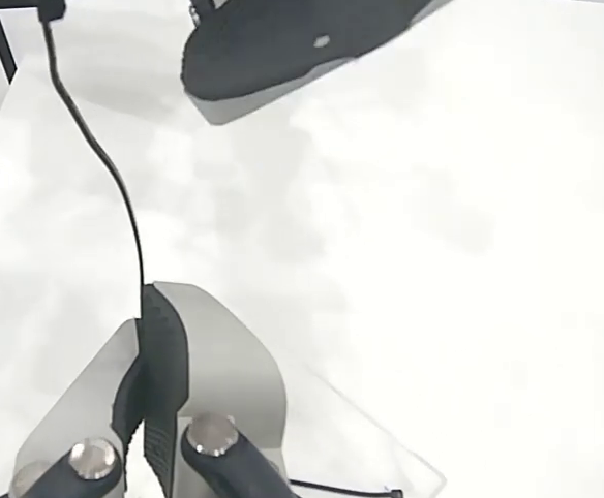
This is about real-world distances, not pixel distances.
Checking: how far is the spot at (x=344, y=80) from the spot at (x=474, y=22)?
about 12.6 centimeters
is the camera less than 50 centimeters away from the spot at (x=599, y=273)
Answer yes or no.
yes
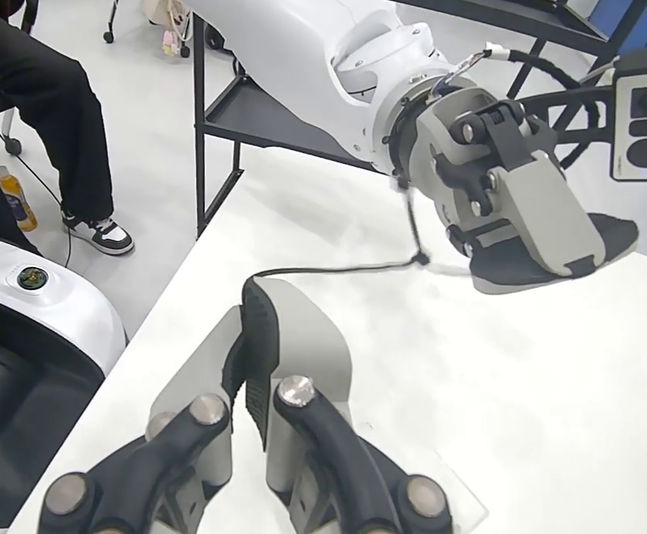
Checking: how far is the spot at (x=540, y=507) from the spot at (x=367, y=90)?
about 32.5 centimeters
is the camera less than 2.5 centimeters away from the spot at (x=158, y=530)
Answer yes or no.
no
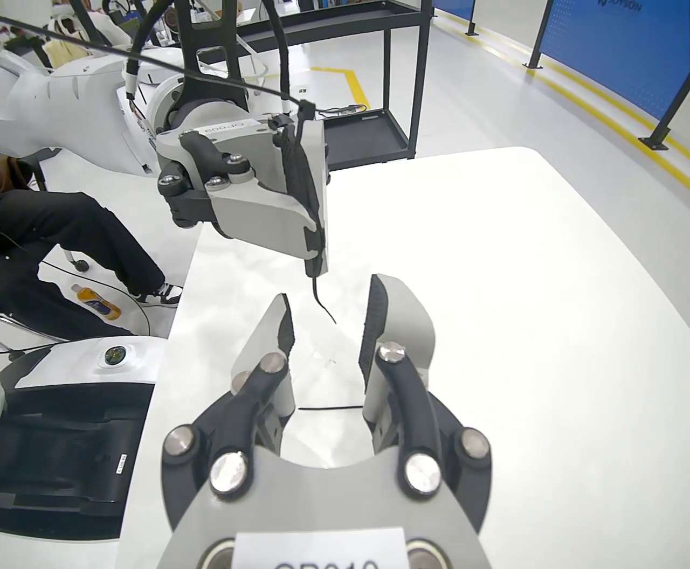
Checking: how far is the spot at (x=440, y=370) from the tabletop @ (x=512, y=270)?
about 15.8 centimeters
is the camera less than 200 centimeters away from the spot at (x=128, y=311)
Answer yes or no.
yes
